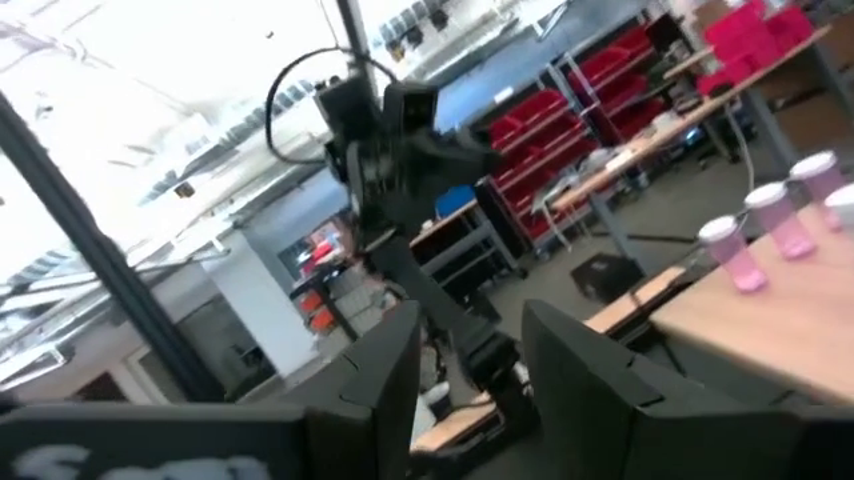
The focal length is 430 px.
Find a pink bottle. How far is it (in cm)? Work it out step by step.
Position in the image: (722, 239)
Edges: (712, 220), (751, 291)
Size in the image = sqrt((751 - 712)**2 + (291 - 220)**2) = 81 px
True size ~ 6.6 cm
Distance from the camera = focal length * true size / size in the image = 430 * 6.6 / 81 = 35.0 cm
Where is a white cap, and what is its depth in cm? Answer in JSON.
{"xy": [769, 194], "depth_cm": 35.6}
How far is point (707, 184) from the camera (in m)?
3.529
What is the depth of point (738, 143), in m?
3.514
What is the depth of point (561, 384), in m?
0.081
